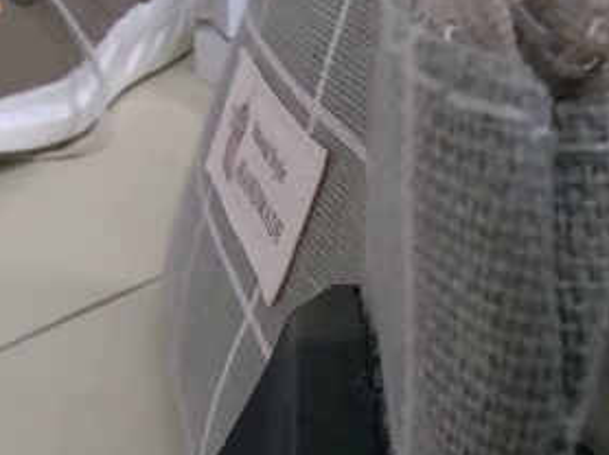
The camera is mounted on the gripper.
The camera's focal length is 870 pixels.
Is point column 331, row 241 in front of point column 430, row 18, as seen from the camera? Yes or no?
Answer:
No.
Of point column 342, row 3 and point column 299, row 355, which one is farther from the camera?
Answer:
point column 342, row 3
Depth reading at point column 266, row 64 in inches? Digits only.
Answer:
6.2
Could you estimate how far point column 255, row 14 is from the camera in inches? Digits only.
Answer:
6.7
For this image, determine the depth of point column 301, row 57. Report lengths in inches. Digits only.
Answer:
5.6
